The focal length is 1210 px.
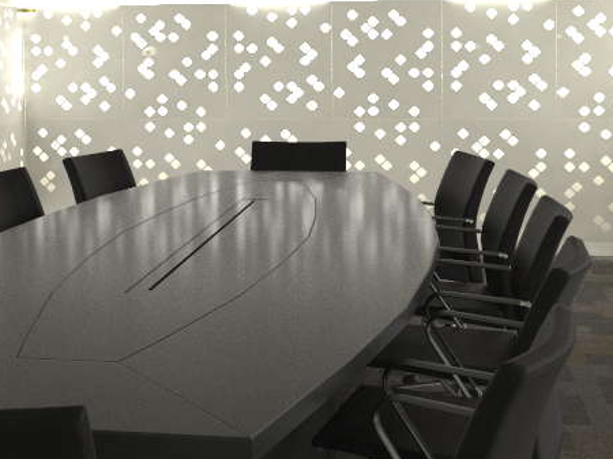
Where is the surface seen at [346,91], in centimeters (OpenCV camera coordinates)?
(22, -76, 667)

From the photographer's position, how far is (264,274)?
277cm

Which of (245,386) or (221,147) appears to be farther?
(221,147)

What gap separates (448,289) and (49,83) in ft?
11.8

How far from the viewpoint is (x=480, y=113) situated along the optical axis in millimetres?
6589

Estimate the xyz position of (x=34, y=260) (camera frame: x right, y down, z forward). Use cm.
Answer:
(-66, 8, 293)

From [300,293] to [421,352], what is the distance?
702mm

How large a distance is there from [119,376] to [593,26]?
205 inches

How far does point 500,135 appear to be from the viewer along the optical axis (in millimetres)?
6594

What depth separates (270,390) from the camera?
186cm

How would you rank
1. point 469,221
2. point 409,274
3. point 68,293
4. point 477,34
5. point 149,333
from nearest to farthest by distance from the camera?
point 149,333 < point 68,293 < point 409,274 < point 469,221 < point 477,34

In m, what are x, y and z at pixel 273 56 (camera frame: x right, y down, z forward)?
(-0.18, -0.96, 6.68)

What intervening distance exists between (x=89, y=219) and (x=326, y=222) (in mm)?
712

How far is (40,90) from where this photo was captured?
6.85 m

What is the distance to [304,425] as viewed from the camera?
9.57ft

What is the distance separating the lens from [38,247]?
10.2 ft

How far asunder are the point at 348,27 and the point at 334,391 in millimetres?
4836

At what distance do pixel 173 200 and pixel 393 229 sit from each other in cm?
93

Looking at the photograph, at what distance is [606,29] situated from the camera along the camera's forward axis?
6.46m

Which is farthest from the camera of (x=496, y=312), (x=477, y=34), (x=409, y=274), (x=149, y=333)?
(x=477, y=34)

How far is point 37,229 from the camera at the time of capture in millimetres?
3423

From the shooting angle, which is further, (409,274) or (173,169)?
(173,169)
